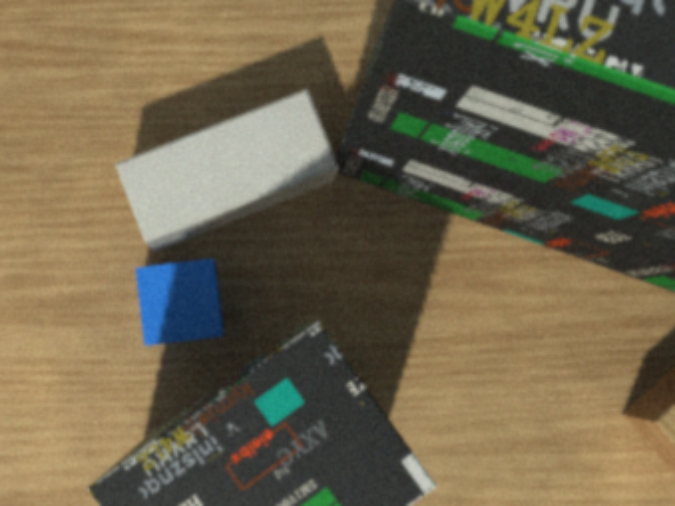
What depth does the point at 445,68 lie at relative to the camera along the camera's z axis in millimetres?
318

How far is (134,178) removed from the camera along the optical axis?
19.69 inches

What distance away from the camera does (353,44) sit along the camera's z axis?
564 mm

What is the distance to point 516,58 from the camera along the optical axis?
28.8 centimetres

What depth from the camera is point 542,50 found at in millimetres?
275

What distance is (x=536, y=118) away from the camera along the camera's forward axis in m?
0.337

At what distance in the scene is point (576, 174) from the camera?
39.0 cm

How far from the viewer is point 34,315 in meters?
0.546
